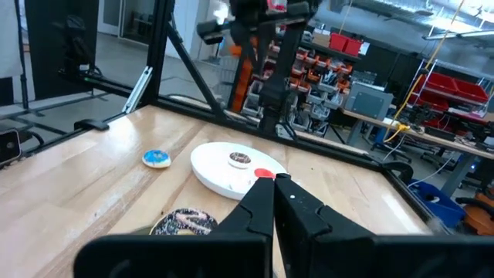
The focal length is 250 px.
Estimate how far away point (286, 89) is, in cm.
68.7
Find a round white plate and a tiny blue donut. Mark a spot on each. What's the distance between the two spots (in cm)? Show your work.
Round white plate: pixel (228, 180), depth: about 44.6 cm
Tiny blue donut: pixel (157, 159), depth: about 44.4 cm
Difference across the image: about 13.3 cm
Depth difference = 44.6 - 44.4 = 0.2 cm
Straight-line distance = sqrt(difference across the image^2 + depth difference^2) = sqrt(13.3^2 + 0.2^2) = 13.3 cm
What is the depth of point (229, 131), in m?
0.695
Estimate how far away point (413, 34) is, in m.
3.929
